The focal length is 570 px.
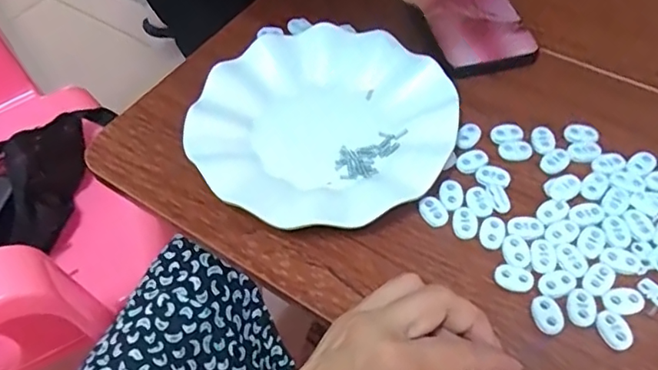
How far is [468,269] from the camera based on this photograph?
1.162 ft

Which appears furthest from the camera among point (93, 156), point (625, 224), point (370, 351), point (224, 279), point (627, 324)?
point (224, 279)

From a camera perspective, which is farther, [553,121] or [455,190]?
[553,121]

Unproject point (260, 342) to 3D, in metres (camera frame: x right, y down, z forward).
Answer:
(-0.064, 0.146, 0.524)

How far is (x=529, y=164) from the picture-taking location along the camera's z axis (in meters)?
0.398

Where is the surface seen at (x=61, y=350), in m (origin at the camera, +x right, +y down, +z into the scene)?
(-0.265, 0.164, 0.561)

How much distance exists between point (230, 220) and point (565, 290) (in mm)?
218

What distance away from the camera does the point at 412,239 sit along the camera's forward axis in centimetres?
37.1

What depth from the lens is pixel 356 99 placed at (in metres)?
0.440

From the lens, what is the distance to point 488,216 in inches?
14.59

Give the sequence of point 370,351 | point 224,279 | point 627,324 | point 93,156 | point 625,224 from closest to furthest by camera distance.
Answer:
point 370,351, point 627,324, point 625,224, point 93,156, point 224,279

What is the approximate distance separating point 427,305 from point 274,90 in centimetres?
22.5

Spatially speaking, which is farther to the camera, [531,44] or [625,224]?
[531,44]

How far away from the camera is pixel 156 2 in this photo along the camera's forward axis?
930 millimetres

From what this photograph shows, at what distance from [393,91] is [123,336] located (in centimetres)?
29.1

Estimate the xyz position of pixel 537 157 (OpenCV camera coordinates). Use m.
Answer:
(0.147, -0.019, 0.398)

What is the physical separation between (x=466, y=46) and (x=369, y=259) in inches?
8.05

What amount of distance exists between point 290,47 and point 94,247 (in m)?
0.370

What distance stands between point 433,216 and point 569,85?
177 millimetres

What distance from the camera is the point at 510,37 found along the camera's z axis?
468 millimetres

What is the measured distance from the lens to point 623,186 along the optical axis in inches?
14.88

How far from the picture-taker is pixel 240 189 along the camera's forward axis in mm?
384

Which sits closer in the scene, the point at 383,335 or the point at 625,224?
the point at 383,335
